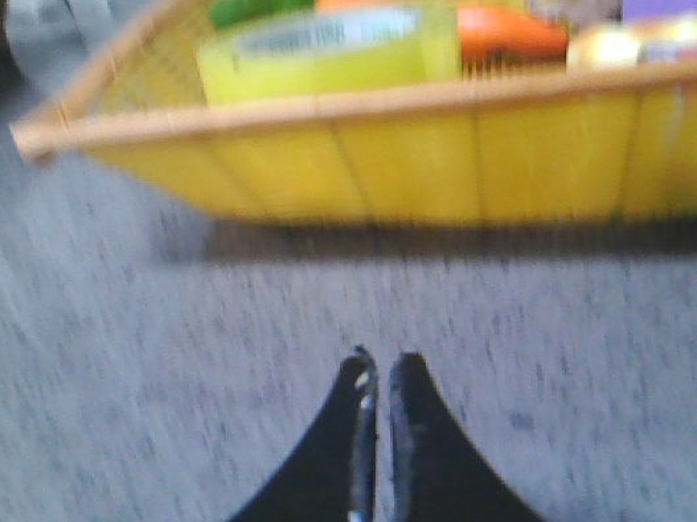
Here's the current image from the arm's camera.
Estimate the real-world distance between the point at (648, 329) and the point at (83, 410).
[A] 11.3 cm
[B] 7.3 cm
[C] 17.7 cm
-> [C]
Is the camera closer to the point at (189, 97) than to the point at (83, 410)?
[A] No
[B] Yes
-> [A]
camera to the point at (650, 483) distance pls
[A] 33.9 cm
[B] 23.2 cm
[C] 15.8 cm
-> [C]
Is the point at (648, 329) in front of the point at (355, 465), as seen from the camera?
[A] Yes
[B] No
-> [B]
